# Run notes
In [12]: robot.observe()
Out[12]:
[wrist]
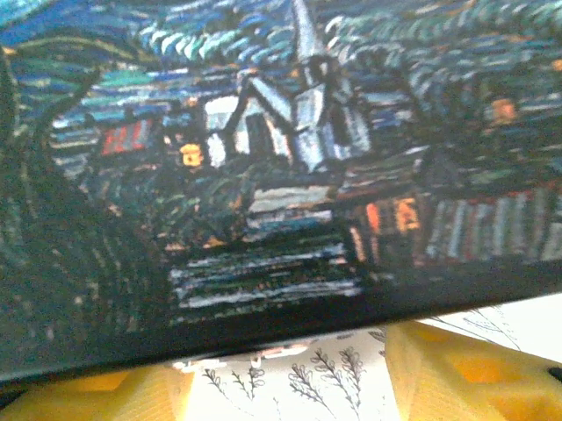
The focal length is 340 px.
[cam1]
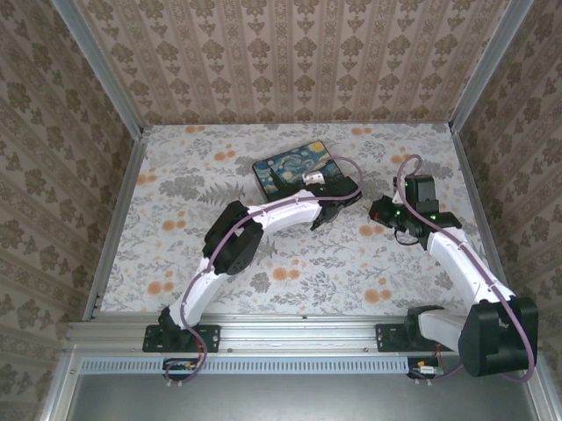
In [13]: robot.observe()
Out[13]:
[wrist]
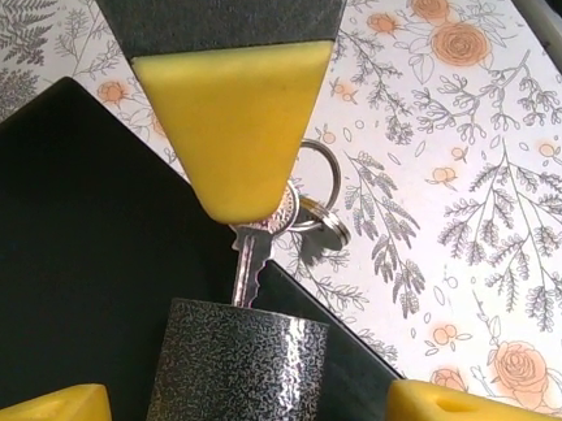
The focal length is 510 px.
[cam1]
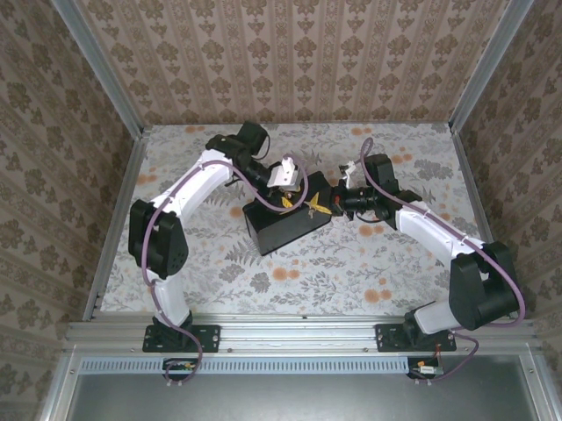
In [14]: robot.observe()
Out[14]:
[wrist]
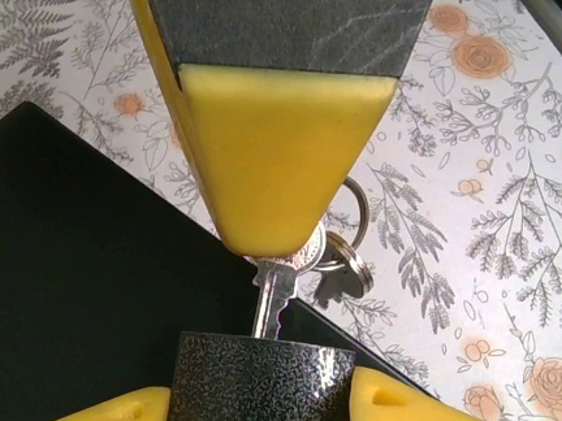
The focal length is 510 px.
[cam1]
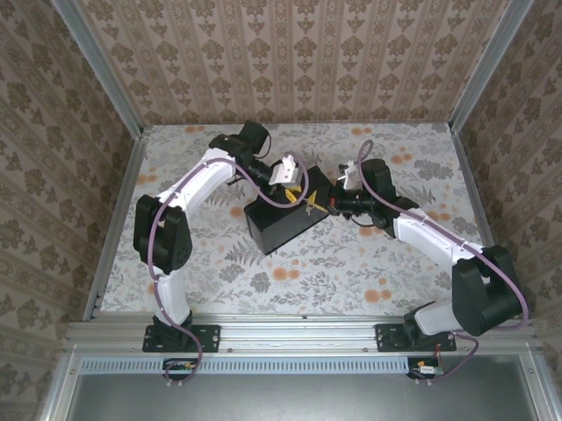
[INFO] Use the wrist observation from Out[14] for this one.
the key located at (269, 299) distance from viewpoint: 9.9 cm.
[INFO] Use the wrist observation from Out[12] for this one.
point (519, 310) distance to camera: 12.9 cm.
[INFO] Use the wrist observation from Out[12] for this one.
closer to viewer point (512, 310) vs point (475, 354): Point (475, 354).
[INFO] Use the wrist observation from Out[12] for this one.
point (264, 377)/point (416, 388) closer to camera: Point (416, 388).
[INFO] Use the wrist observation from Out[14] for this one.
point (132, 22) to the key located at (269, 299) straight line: 35.4 cm.
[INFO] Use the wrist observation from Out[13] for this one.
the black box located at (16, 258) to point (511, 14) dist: 37.8 cm.
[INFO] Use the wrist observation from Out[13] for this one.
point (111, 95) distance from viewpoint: 35.6 cm.
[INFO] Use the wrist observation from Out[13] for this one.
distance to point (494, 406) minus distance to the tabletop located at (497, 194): -23.8 cm.
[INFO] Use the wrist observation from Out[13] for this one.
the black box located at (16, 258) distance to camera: 11.9 cm.
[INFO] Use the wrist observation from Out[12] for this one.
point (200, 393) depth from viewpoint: 12.1 cm.
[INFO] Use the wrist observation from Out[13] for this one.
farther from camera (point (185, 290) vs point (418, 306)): Point (418, 306).
